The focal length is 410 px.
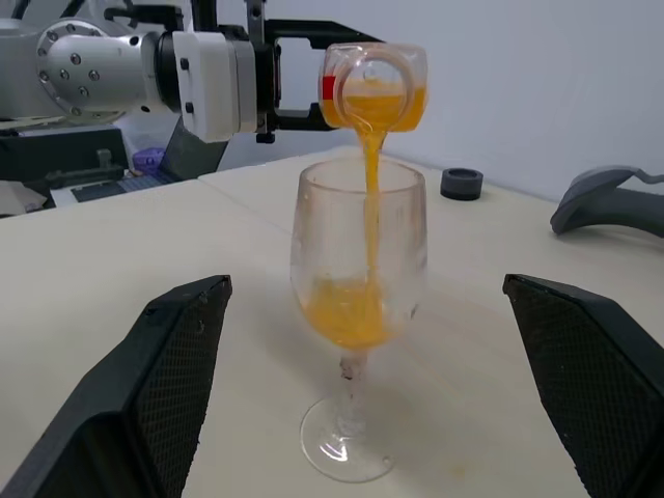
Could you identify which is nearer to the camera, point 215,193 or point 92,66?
point 92,66

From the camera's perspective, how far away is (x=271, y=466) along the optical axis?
24.9 cm

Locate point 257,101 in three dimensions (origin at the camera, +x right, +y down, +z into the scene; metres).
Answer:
(-0.038, -0.085, 0.233)

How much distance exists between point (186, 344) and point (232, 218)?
523 millimetres

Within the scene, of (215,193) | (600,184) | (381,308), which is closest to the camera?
(381,308)

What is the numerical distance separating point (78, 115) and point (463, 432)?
33.0cm

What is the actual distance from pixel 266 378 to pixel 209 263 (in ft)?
0.637

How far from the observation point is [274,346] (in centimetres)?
34.5

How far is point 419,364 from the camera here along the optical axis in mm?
327

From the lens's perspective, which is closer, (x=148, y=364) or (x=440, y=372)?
(x=148, y=364)

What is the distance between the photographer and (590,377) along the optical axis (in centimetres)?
7.0

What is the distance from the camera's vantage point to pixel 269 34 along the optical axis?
241mm

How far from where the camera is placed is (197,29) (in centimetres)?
23.0

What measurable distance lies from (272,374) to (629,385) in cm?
28.0

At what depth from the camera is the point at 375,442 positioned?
264 millimetres

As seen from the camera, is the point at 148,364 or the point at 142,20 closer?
the point at 148,364

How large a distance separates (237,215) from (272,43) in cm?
37.5

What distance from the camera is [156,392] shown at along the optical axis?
0.062 meters

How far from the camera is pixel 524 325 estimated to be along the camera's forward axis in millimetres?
94

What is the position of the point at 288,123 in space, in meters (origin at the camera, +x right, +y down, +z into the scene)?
(-0.022, -0.079, 0.257)

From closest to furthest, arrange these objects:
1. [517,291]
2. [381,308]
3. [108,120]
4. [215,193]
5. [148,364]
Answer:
[148,364]
[517,291]
[381,308]
[108,120]
[215,193]

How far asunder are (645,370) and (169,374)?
0.242 feet

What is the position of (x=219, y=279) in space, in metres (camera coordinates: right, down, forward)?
(-0.025, 0.007, 0.098)
